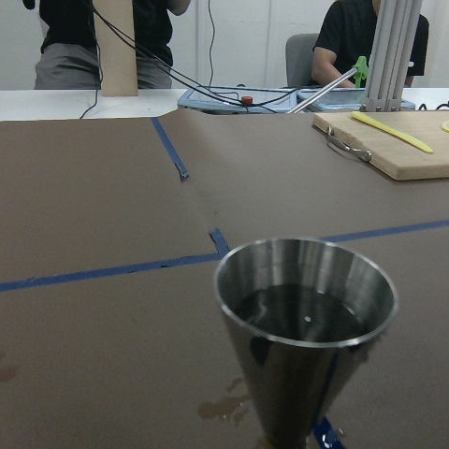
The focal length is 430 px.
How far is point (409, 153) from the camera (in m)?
0.536
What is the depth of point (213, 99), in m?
1.092
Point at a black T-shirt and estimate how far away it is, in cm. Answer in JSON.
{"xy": [347, 33], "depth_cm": 181.0}
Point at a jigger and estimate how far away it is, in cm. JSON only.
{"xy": [307, 304], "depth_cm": 15.0}
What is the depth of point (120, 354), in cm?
24.4
